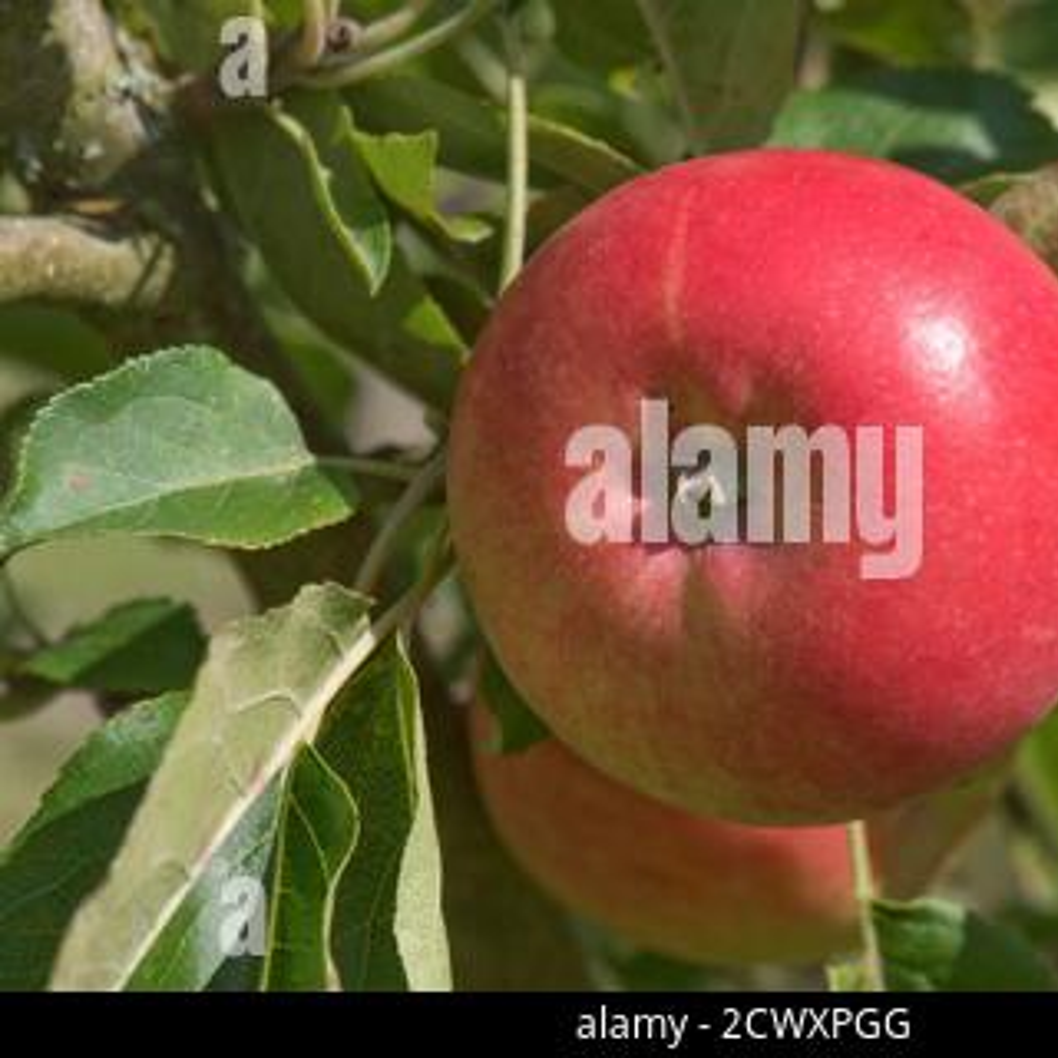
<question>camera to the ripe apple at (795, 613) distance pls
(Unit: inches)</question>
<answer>17.4 inches.</answer>
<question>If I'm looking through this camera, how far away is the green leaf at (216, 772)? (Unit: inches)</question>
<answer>17.7 inches.</answer>
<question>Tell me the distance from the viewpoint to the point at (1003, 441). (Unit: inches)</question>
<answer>17.5 inches.</answer>
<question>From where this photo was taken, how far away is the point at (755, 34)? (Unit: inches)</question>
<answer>20.6 inches.</answer>
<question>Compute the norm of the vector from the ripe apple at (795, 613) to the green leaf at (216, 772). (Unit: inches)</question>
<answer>2.6 inches.</answer>
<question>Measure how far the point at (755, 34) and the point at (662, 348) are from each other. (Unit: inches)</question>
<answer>3.5 inches.</answer>
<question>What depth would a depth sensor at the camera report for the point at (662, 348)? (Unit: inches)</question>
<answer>17.6 inches.</answer>
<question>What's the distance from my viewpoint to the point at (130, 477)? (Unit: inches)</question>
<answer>18.5 inches.</answer>
